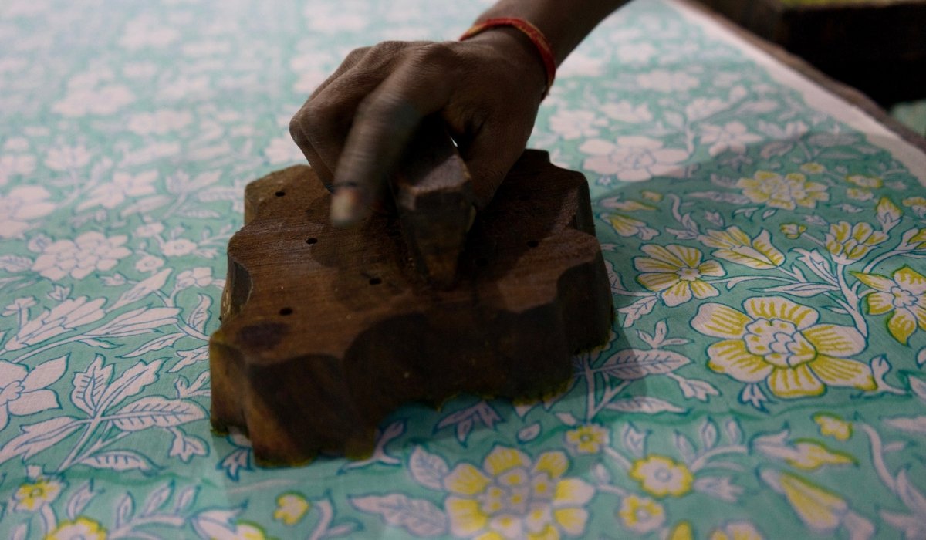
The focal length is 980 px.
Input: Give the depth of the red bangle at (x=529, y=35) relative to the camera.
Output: That's 528 mm.
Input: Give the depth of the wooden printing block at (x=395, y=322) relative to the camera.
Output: That's 416 mm.
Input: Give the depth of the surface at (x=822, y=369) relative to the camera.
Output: That's 439 mm.
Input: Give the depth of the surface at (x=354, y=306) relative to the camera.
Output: That's 420 mm.
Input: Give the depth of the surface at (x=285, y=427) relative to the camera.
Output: That's 406 mm.
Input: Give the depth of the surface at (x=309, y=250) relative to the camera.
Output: That's 456 mm.
